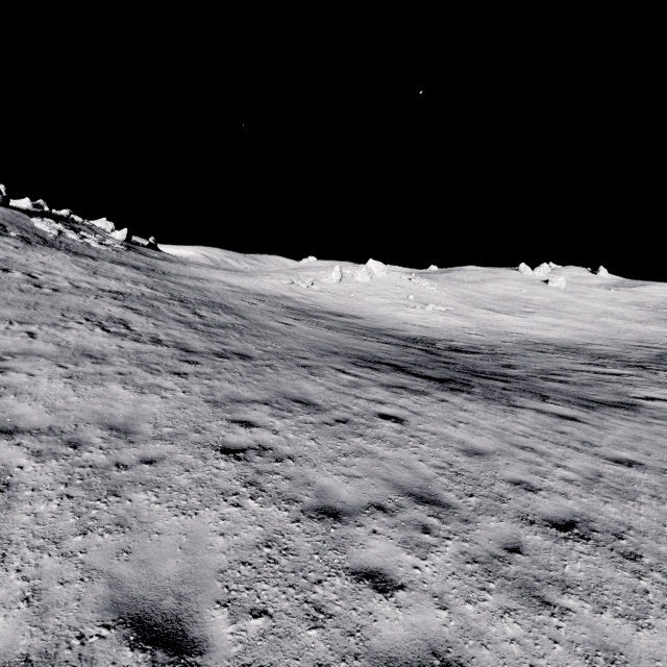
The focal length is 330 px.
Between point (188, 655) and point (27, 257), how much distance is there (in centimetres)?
2656

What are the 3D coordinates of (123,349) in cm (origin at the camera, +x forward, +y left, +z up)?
(1045, 658, -51)

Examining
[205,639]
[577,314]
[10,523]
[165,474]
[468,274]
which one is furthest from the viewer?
[468,274]

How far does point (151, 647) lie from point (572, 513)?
6.63 metres

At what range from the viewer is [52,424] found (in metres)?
6.08

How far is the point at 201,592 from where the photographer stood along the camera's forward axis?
360 cm

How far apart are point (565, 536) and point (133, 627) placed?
604 centimetres

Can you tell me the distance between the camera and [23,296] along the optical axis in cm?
1381

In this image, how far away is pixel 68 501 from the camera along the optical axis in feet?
14.7

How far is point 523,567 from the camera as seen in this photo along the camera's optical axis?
181 inches

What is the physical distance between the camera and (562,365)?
20375mm

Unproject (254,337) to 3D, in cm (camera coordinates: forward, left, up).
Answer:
(1470, 347, -16)

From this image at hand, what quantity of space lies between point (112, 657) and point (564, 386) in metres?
18.0

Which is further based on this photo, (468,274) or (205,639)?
(468,274)

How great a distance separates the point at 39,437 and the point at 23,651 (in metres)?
3.77

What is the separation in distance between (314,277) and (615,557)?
4371 centimetres

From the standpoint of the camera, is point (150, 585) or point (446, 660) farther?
point (150, 585)

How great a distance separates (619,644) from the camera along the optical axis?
12.2ft

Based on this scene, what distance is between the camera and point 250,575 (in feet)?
12.7

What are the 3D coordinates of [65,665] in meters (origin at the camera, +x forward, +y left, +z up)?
(2.84, 2.28, -2.82)

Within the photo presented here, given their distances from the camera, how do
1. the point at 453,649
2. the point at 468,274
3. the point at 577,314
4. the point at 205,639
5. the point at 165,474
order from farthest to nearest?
the point at 468,274 → the point at 577,314 → the point at 165,474 → the point at 453,649 → the point at 205,639

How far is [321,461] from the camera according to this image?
6320 mm

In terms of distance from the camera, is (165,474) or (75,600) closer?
(75,600)
